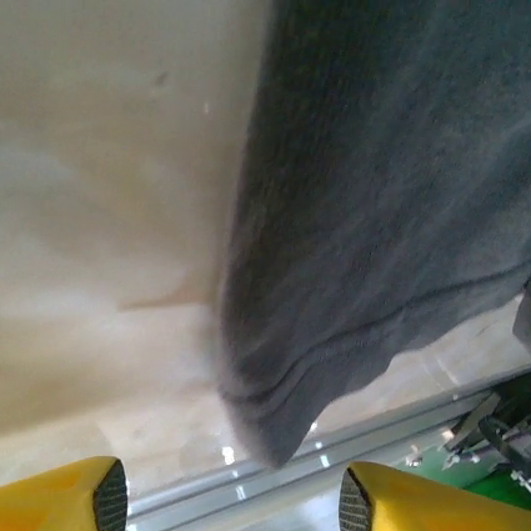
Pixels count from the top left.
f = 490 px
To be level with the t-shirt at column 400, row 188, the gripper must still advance 2 cm.
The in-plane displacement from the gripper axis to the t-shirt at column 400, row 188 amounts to 3 cm right and 5 cm up.
